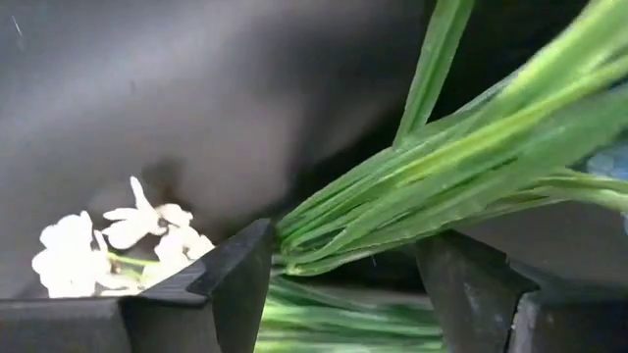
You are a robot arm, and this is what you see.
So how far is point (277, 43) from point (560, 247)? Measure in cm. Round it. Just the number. 12
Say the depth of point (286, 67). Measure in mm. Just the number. 90
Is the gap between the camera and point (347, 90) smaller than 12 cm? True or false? True
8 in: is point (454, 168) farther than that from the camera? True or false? False
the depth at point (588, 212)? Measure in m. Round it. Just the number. 0.10
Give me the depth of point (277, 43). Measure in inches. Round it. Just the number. 3
